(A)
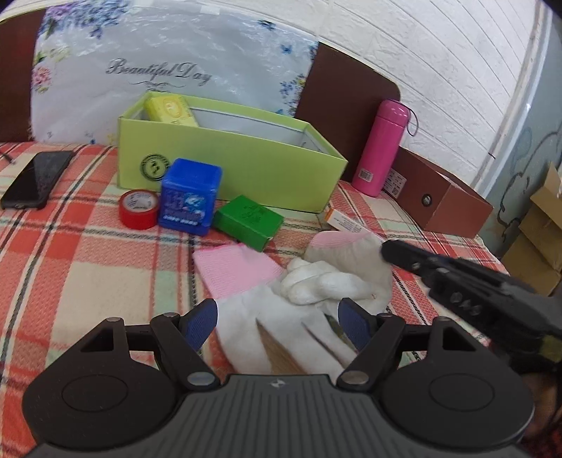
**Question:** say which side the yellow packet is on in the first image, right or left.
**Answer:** left

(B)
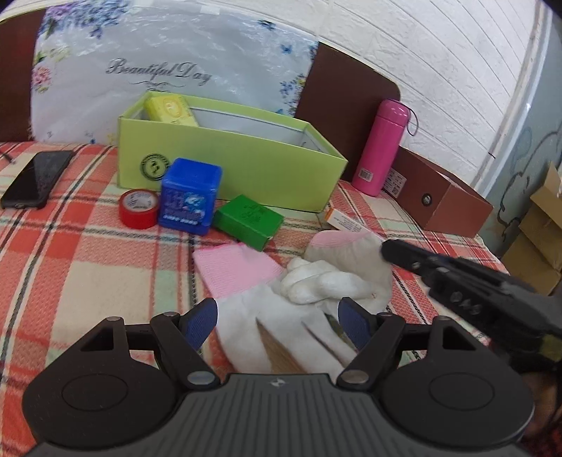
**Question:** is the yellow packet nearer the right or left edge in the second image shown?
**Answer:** left

